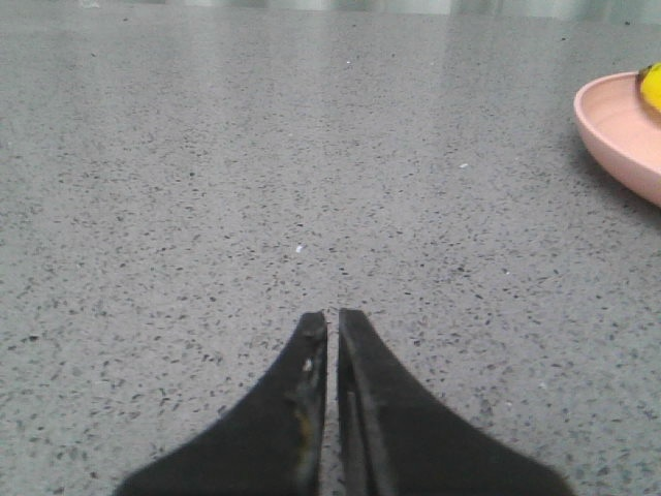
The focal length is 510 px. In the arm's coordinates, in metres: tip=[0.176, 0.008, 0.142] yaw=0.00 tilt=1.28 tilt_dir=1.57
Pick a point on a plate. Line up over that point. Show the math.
Plate: at (618, 124)
Going straight down, the gripper lands at: (321, 468)
Gap right in the picture ≈ 0.182 m
Gap up in the picture ≈ 0.221 m
Picture right, in the arm's axes = (cos(yaw), sin(yaw)) = (cos(0.00), sin(0.00)) = (1.000, 0.000)
Picture up, in the arm's axes = (-sin(yaw), cos(yaw)) = (0.000, 1.000)
Move = gap right · picture right + gap up · picture up = 0.182 · (1.000, 0.000) + 0.221 · (0.000, 1.000) = (0.182, 0.221) m
New position = tip + move = (0.176, 0.008) + (0.182, 0.221) = (0.358, 0.229) m
Distance to move = √(0.182² + 0.221²) = 0.286 m
Lined up before moving (within 0.02 m)? 0.286 ≥ 0.02, so no
